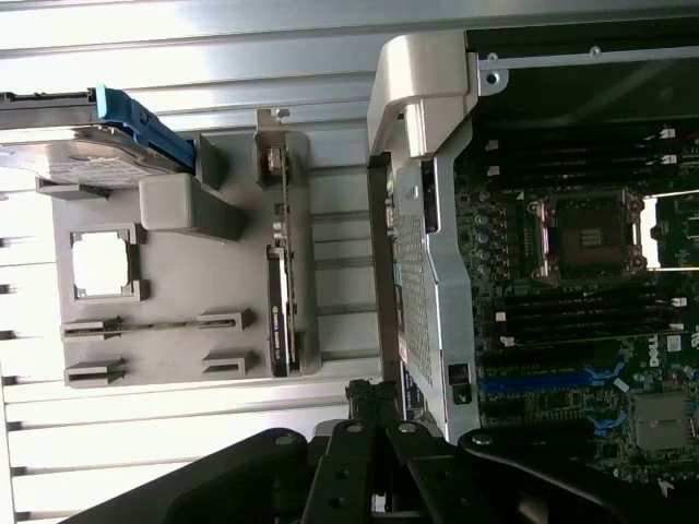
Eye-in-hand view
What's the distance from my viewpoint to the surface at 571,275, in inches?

14 inches

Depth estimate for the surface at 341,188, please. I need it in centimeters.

37 centimeters

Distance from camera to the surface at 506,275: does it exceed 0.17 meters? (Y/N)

Y

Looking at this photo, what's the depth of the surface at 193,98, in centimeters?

37 centimeters

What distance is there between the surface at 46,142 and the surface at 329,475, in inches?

9 inches

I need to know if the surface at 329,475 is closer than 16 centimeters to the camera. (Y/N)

Y

